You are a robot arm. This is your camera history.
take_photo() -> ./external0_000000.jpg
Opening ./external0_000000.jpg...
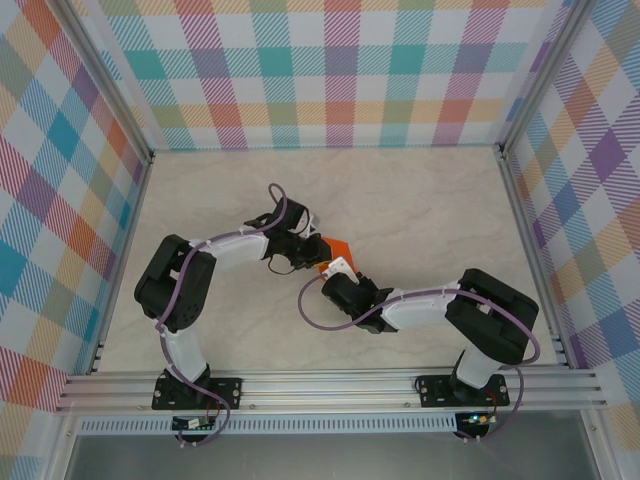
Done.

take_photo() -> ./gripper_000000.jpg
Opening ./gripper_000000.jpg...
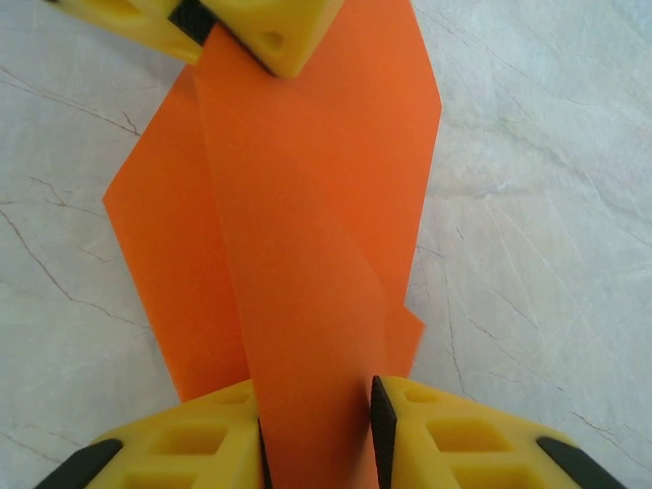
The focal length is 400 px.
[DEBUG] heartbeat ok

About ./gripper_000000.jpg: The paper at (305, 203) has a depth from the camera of eight centimetres.
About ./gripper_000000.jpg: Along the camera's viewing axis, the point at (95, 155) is eleven centimetres out.
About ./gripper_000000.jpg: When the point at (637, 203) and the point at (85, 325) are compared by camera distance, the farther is the point at (637, 203).
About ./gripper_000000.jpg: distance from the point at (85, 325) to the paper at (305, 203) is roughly six centimetres
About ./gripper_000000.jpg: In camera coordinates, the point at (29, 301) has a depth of ten centimetres.
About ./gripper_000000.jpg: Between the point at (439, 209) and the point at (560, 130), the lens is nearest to the point at (439, 209).
